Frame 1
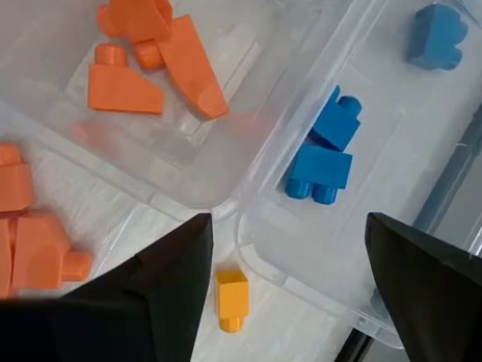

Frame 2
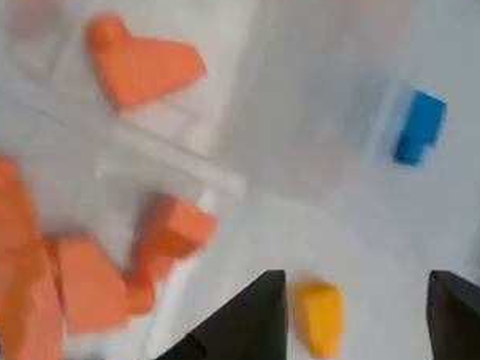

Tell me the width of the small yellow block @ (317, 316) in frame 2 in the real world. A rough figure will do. My estimate is 4 cm.
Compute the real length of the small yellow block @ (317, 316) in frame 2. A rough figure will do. Looks like 6 cm.
